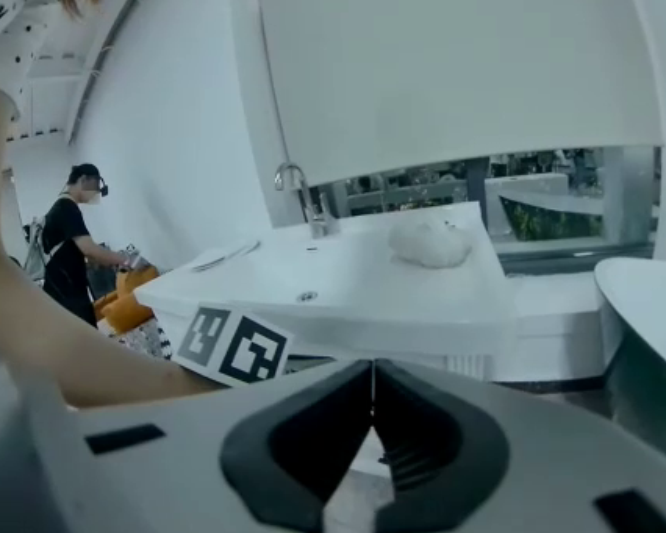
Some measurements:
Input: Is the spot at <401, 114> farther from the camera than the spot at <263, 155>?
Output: No.
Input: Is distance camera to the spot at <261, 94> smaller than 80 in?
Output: Yes.
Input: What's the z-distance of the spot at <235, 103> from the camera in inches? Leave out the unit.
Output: 31.5
